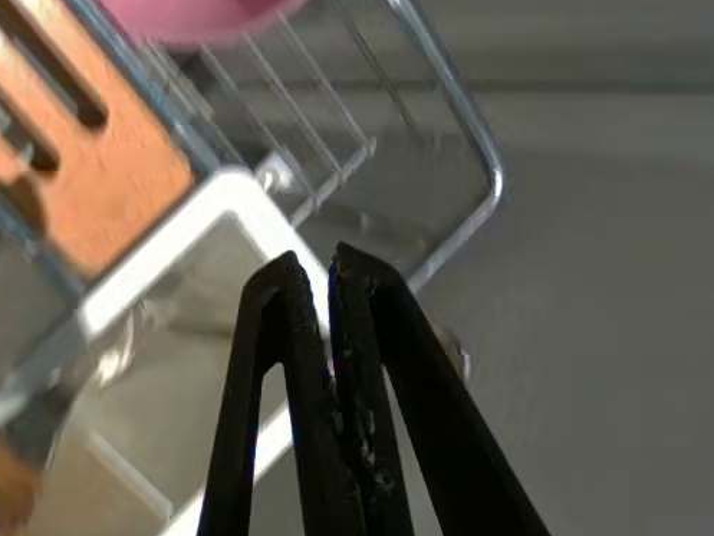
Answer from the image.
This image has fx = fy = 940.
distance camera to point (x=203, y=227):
25.2cm
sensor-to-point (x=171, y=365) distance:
31.3cm
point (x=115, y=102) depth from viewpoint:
24.0cm
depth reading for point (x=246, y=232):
26.1cm
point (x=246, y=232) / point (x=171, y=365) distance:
7.5cm
